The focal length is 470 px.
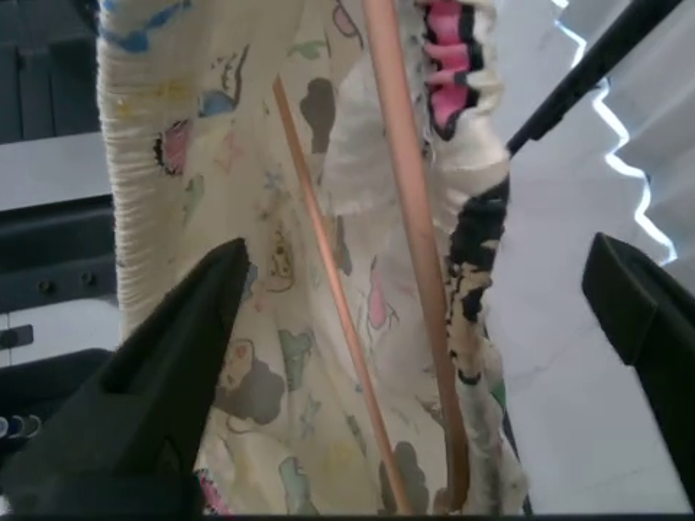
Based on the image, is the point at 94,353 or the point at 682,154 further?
the point at 682,154

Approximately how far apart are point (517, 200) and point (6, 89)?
46.30 inches

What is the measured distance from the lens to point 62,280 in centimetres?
32.3

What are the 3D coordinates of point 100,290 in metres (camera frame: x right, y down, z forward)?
(-0.163, 0.020, 0.322)

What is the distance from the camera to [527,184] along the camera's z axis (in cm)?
129.7

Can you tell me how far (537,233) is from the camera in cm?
125.0

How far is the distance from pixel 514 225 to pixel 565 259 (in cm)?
16.8

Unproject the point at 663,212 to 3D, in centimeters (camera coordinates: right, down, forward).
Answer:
(77.0, -11.8, 107.3)

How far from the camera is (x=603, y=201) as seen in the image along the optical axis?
4.057 feet

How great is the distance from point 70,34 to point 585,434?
121.0 cm

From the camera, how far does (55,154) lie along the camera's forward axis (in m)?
0.319

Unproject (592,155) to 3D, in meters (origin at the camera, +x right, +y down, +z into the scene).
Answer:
(0.682, -0.291, 1.243)

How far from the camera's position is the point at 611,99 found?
1129 mm

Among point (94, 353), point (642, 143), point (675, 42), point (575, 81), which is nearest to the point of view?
point (94, 353)

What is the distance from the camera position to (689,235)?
3.244 feet

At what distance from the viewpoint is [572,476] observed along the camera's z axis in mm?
1039

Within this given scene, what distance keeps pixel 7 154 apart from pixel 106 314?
12.5 centimetres

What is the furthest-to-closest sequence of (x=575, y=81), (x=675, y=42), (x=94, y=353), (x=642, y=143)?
(x=642, y=143) → (x=675, y=42) → (x=575, y=81) → (x=94, y=353)

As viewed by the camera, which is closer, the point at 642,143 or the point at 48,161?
the point at 48,161

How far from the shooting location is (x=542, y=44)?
1366 mm

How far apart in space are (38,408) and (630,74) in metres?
1.286

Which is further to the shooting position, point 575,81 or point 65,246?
point 575,81

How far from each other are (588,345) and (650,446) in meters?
0.277
